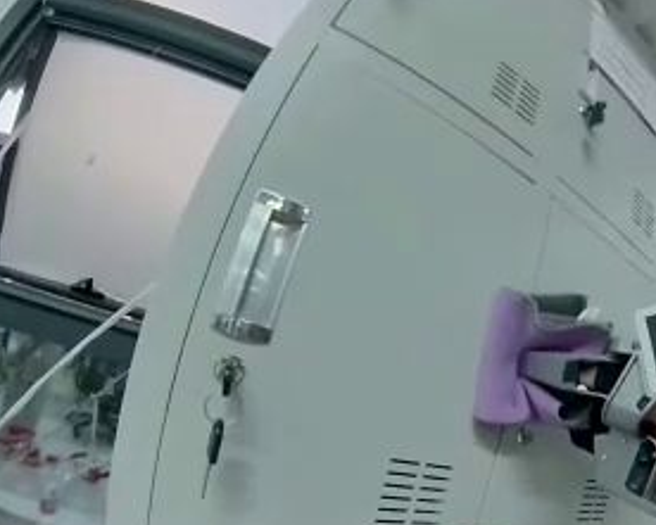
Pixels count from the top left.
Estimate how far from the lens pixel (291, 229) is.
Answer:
Somewhere near 28.3 cm.
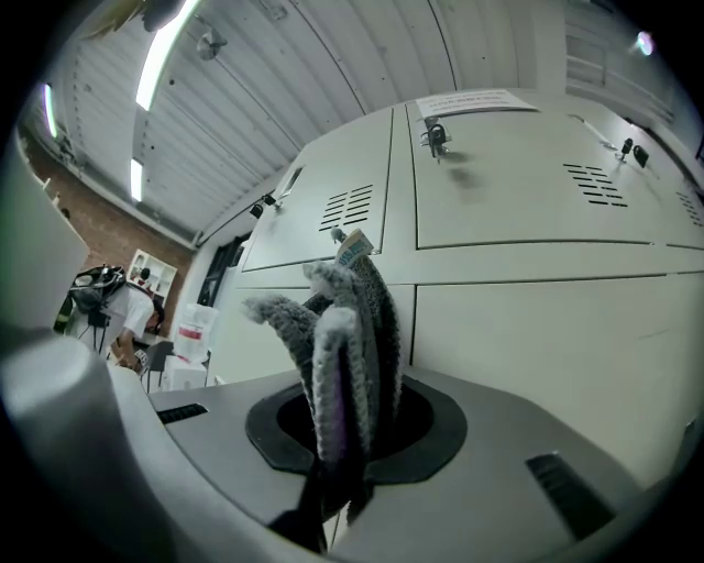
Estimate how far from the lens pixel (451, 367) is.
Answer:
Somewhere near 8.4 cm.
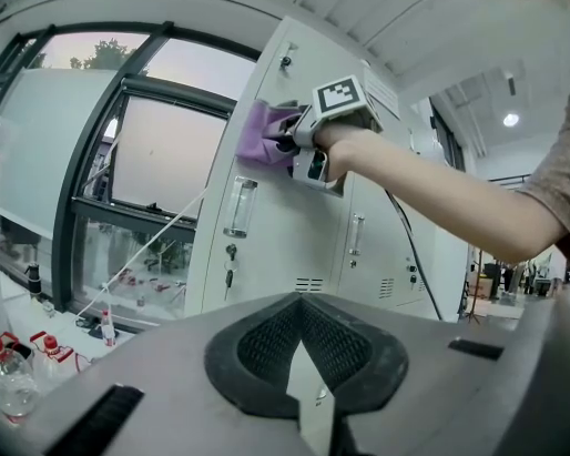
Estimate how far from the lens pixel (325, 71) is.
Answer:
Somewhere near 36.7 cm.
